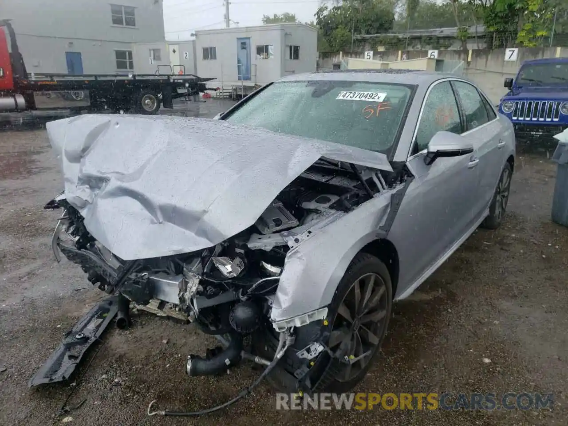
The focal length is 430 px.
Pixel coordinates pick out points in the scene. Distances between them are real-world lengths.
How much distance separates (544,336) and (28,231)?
512 cm

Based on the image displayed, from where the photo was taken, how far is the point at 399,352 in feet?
9.43

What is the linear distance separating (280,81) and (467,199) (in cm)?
200

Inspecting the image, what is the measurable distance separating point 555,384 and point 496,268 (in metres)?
1.64

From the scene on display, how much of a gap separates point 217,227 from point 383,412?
1.40m

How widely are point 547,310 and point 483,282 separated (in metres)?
0.56

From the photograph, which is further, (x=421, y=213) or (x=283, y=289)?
(x=421, y=213)

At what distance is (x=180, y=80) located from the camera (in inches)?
617

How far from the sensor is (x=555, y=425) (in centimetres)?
229

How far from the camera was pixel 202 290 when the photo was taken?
7.01 ft

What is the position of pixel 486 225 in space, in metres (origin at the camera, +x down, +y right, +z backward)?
(0.15, 2.33, -4.94)

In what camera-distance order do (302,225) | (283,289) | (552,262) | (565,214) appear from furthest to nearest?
(565,214), (552,262), (302,225), (283,289)

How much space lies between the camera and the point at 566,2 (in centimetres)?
1616

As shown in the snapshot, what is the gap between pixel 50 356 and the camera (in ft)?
9.05

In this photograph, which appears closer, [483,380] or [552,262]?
[483,380]

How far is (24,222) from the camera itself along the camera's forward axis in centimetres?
514

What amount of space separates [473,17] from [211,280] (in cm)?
2318

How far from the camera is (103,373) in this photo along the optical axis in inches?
105

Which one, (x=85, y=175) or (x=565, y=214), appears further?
(x=565, y=214)

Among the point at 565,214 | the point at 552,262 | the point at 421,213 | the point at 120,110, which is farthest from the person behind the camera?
the point at 120,110

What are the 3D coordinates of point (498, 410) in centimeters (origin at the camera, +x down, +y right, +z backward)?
(110, 120, -239)

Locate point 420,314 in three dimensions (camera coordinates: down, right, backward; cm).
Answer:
(79, 105, -332)

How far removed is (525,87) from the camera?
985 cm
